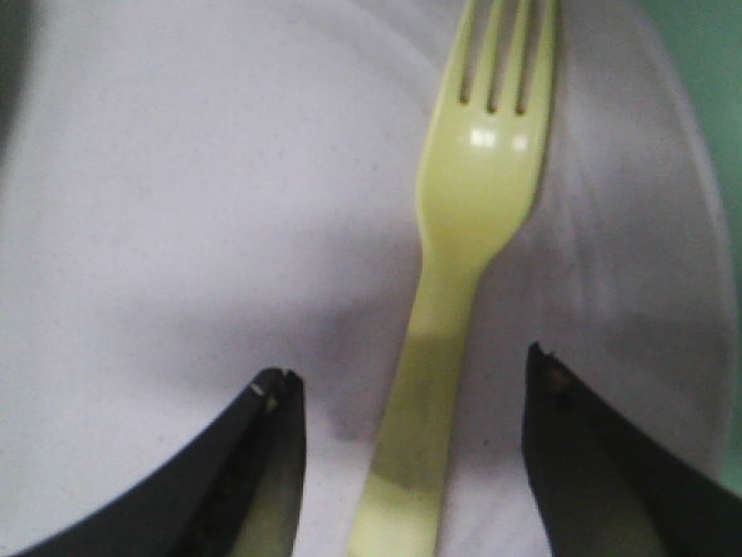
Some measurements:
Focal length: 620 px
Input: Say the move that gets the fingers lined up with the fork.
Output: 1.5 cm to the right, 4.6 cm up
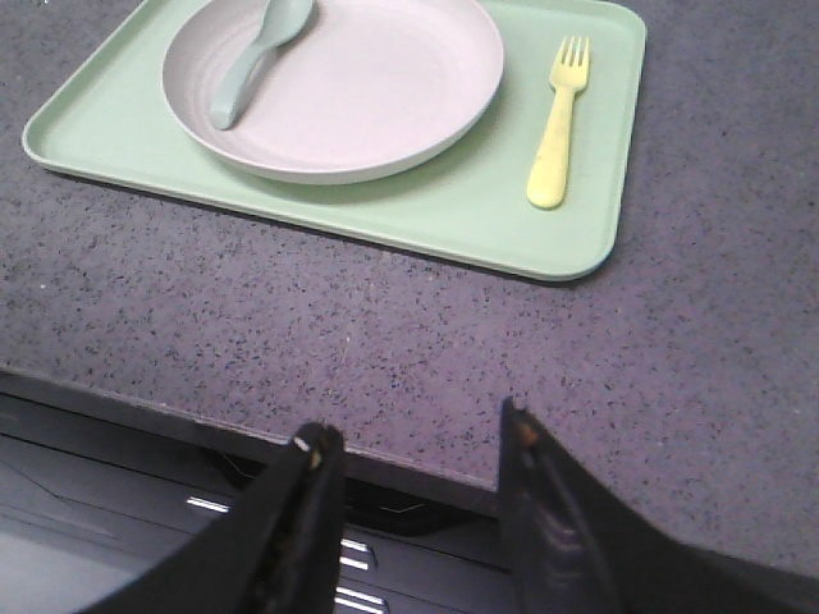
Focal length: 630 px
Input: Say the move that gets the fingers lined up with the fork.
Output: 10.8 cm to the right, 6.1 cm up
